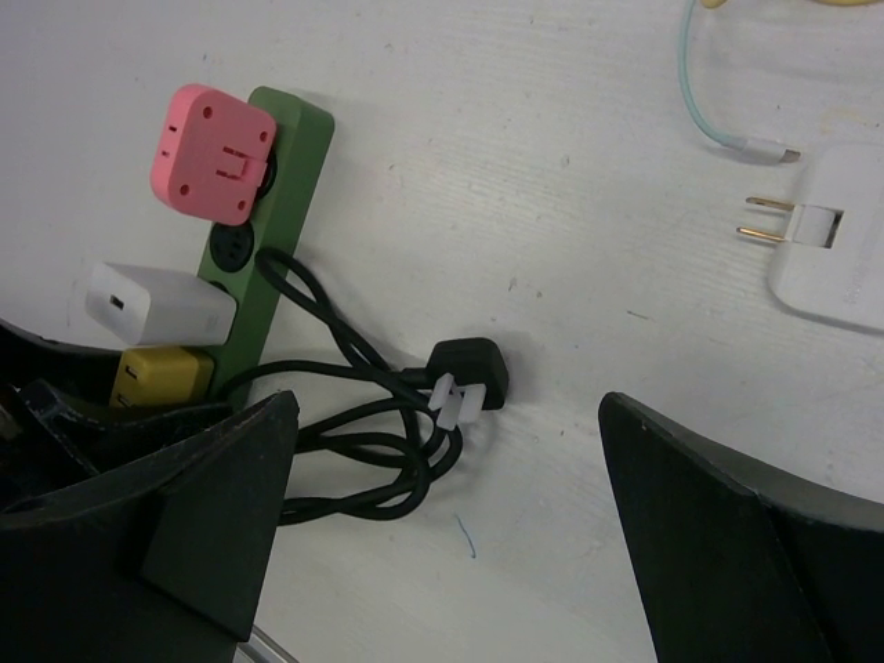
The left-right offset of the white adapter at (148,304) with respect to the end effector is 15 cm to the left.
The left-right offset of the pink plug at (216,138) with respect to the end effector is 12 cm to the left.
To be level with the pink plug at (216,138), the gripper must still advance 17 cm.
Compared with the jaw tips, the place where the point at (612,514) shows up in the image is lower.
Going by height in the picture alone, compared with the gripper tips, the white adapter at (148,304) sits higher.
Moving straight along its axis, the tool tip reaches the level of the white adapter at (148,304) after 10 cm.
